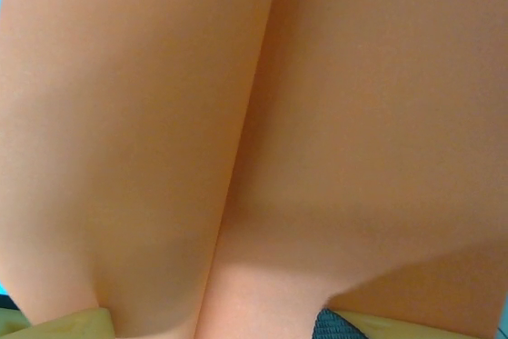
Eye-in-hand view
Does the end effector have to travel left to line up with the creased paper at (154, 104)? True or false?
true

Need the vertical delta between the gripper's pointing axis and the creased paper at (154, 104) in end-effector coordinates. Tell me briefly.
Should be 5.6 cm up.

